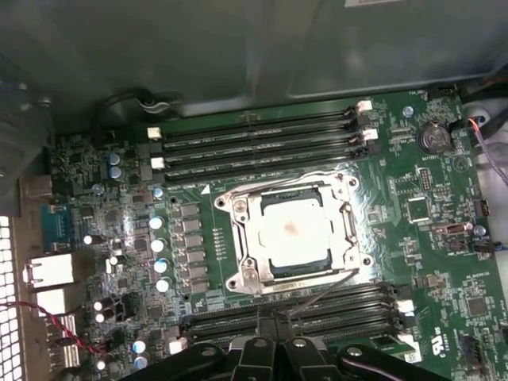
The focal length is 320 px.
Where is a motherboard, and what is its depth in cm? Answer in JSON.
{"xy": [186, 225], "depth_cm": 20.9}
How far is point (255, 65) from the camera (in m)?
0.17
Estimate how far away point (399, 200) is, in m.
0.23
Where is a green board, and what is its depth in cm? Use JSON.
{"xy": [411, 194], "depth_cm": 22.6}
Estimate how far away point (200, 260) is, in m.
0.21
